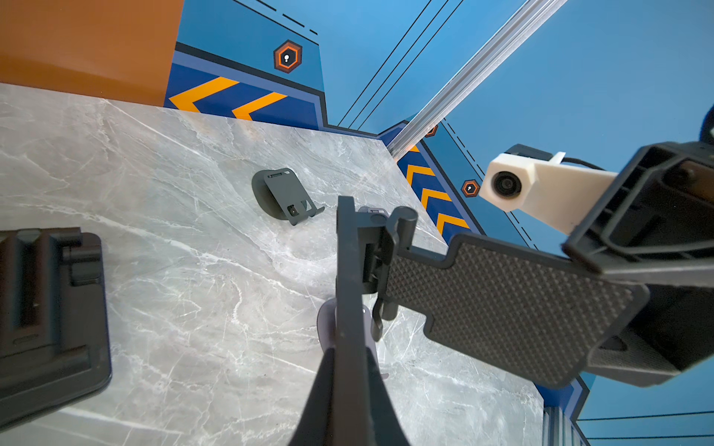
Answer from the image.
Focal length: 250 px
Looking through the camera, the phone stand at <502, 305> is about 101 mm away.
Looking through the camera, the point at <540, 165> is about 176 mm away.
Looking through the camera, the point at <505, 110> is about 580 mm away.
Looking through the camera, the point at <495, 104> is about 591 mm away.
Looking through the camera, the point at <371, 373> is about 77 mm away.
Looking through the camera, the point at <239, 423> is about 208 mm away.
